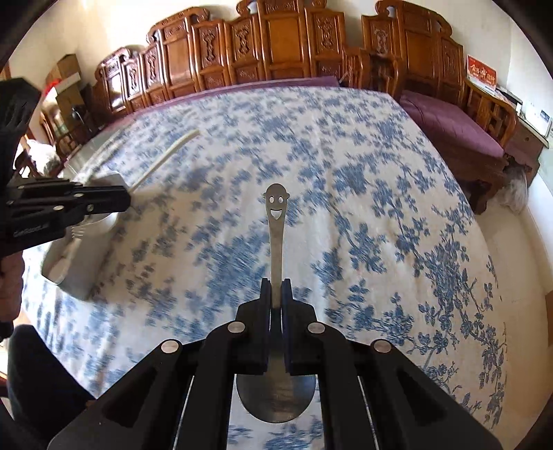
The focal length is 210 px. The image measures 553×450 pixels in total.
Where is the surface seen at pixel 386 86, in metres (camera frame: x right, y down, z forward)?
(0.449, -0.596, 0.620)

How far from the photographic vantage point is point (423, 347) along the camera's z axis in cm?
13.7

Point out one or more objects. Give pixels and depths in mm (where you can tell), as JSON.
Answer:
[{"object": "carved wooden bench", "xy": [277, 52], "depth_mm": 898}, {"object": "fork", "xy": [166, 156]}, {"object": "metal spoon", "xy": [275, 225], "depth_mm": 150}, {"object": "grey container", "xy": [83, 287]}]

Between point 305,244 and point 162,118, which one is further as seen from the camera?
point 162,118

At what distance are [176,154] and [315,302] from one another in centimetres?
37.1

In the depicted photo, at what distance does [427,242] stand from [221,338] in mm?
232

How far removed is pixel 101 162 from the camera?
0.452 m

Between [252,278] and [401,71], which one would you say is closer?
[252,278]

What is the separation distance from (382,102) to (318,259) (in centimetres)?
51.9

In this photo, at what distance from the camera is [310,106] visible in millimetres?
435

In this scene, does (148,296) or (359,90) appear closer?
(148,296)

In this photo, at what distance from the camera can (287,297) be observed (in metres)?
0.104

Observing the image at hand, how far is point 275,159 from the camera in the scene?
0.310 metres

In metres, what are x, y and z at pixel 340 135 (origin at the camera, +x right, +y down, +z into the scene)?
(0.117, -0.174, 0.338)

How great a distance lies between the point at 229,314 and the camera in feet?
0.597

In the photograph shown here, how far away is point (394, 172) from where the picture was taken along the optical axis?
0.269 metres

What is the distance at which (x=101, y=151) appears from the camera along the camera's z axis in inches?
20.64

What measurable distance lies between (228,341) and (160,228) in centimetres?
23.6
